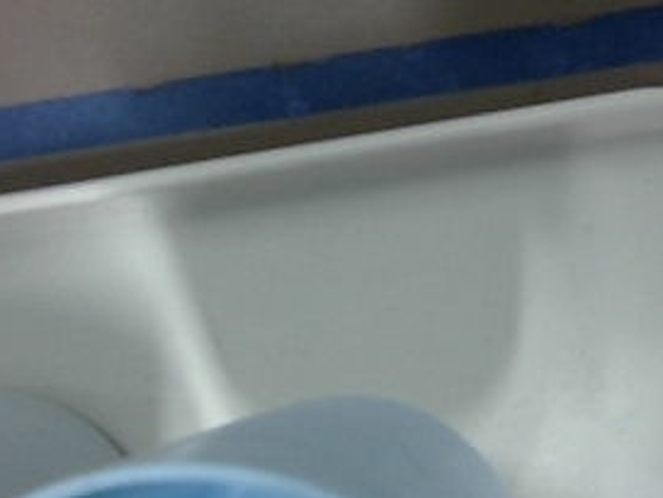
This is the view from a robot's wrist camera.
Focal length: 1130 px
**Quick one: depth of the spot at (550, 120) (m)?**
0.20 meters

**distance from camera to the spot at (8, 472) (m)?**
0.20 meters

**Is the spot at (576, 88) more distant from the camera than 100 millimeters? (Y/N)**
Y

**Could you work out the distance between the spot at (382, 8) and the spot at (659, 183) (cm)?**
6 centimeters

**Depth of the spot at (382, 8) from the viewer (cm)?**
20 centimeters

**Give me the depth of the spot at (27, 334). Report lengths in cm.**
23 centimeters

